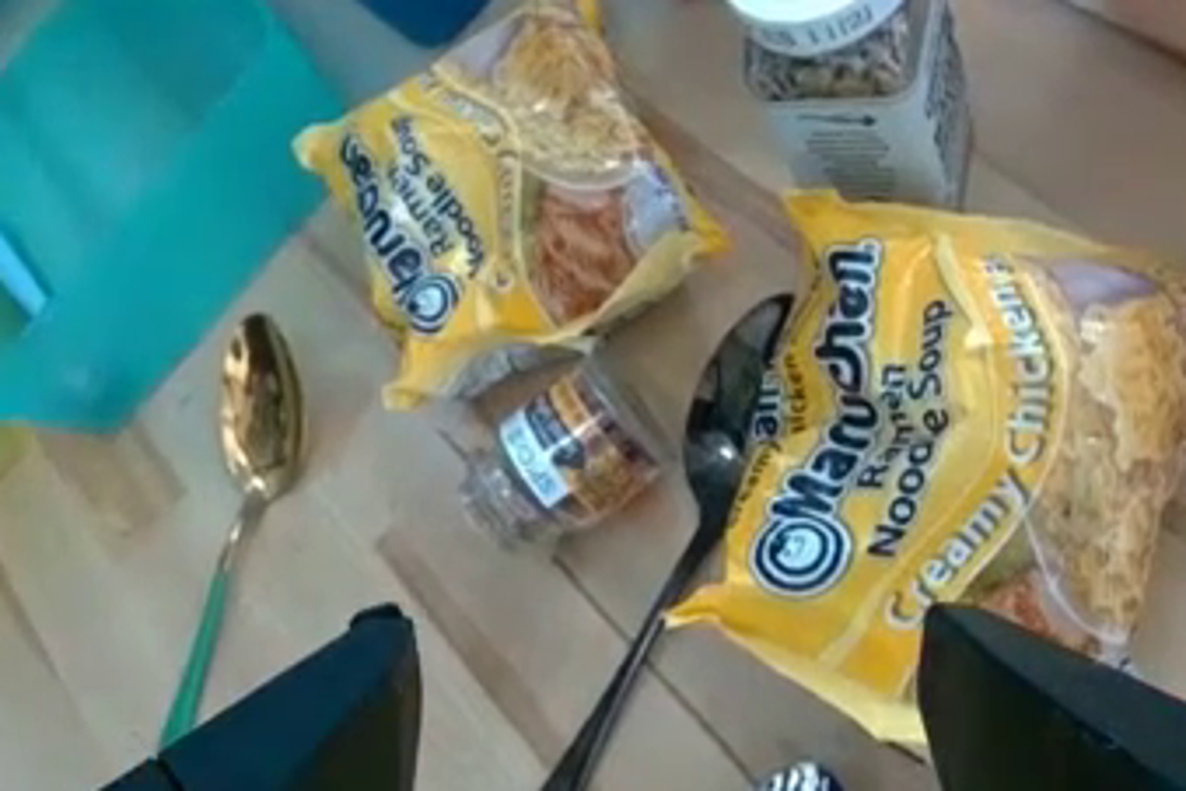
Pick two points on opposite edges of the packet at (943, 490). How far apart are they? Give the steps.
True size ≈ 13.2 cm
Opposite edges: (876, 733), (1019, 221)
Size in pixels = sqrt((1019 - 876)^2 + (733 - 221)^2) = 532 px
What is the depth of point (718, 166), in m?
0.375
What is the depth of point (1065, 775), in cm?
8.1
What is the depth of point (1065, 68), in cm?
33.4
